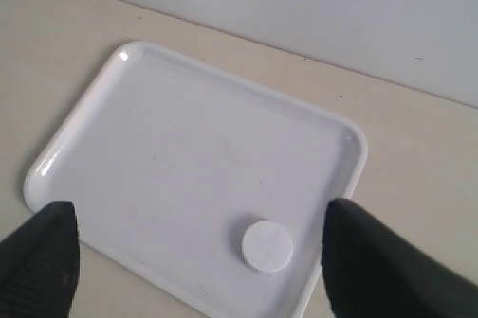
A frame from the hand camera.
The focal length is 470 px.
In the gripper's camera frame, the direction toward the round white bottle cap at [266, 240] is down.
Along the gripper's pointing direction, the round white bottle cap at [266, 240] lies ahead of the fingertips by 210 mm.
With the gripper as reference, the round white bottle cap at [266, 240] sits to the right.
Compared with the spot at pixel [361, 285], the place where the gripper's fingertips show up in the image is higher.
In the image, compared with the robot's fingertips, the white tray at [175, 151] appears higher.
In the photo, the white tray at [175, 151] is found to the left of the gripper.
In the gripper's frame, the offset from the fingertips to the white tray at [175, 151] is 17 mm left, 115 mm down and 284 mm forward.
